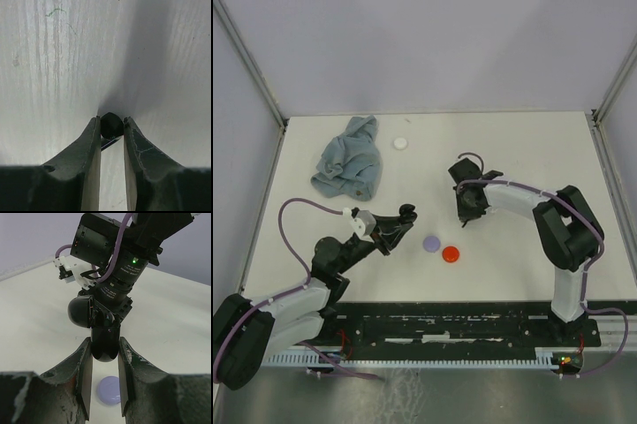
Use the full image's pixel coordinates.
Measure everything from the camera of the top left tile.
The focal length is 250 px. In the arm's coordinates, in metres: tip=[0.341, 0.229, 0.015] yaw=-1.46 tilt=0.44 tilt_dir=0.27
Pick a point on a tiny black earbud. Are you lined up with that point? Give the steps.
Tiny black earbud: at (111, 124)
Where the gripper would land: (113, 122)
Gap right in the picture ≈ -0.001 m
Gap up in the picture ≈ -0.001 m
Picture right, in the arm's axes = (cos(yaw), sin(yaw)) = (cos(-1.46), sin(-1.46)) = (0.111, -0.994)
Picture up, in the arm's axes = (-sin(yaw), cos(yaw)) = (0.994, 0.111)
Move = gap right × picture right + gap up × picture up = -0.001 × (0.111, -0.994) + (-0.001) × (0.994, 0.111) = (-0.001, 0.001) m
Target = tip + move = (0.341, 0.229) + (-0.001, 0.001) = (0.340, 0.230) m
Length of the move = √((-0.001)² + 0.001²) = 0.001 m
Lined up (within 0.02 m)? 0.001 < 0.02, so yes
